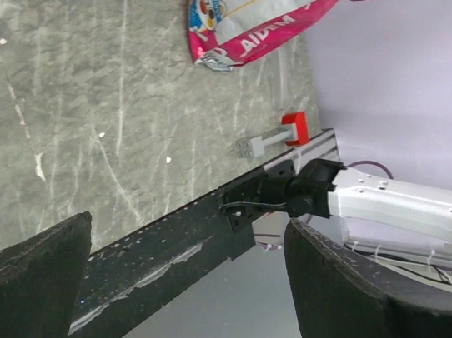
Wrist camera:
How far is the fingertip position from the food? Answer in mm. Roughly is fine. 340 millimetres
